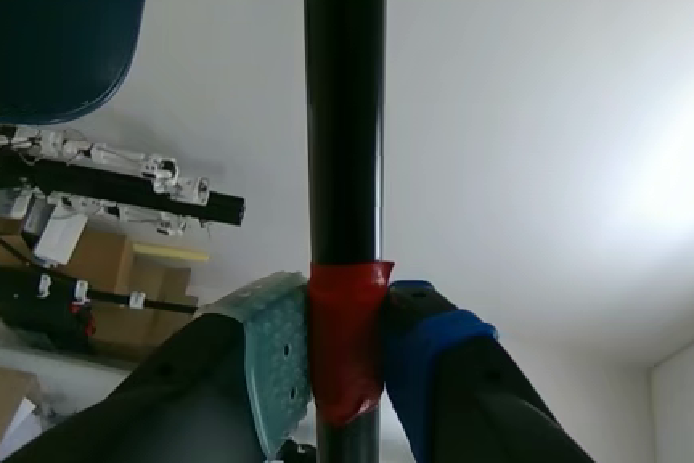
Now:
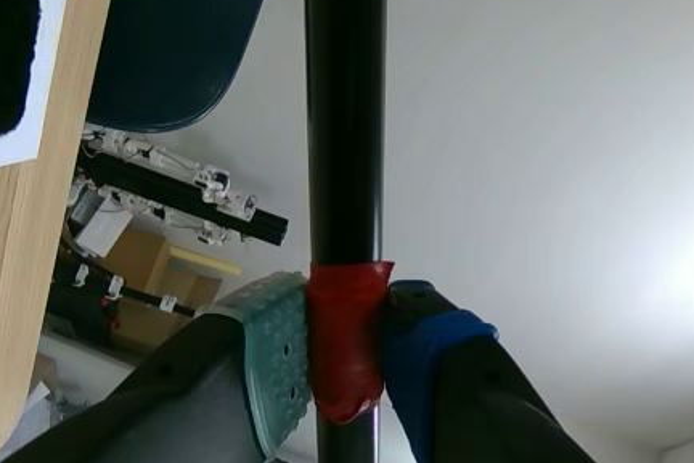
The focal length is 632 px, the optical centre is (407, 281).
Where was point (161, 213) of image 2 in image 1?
[115, 210]
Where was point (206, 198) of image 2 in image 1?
[157, 189]
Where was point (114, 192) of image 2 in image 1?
[64, 197]
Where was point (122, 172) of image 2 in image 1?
[68, 176]
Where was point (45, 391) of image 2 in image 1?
[31, 406]
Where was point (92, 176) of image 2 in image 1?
[37, 184]
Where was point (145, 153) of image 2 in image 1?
[86, 152]
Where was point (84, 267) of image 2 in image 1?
[46, 277]
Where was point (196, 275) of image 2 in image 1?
[165, 268]
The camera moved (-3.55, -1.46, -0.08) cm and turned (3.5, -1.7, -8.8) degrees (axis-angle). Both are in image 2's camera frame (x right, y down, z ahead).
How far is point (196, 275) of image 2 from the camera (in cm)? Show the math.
Match in image 1: (165, 268)
Lens distortion: small
With the camera's turn undone = (165, 268) rotated by (-3.5, 1.7, 8.8) degrees = (188, 271)
Shift in x = 188 - 196 = -8 px, too small to triangulate
Depth by eye ≈ 247.3 cm
